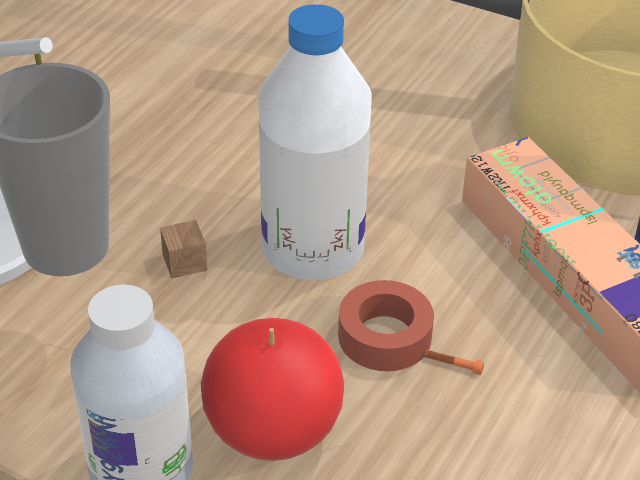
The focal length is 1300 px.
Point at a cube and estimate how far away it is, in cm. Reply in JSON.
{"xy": [183, 248], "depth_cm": 77.5}
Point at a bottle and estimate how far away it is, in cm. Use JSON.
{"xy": [314, 151], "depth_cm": 72.1}
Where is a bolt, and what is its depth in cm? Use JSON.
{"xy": [456, 361], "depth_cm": 73.4}
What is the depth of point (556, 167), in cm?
81.2
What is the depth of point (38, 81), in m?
0.669
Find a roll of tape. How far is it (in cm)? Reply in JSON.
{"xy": [379, 344], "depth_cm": 72.5}
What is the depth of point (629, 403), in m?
0.721
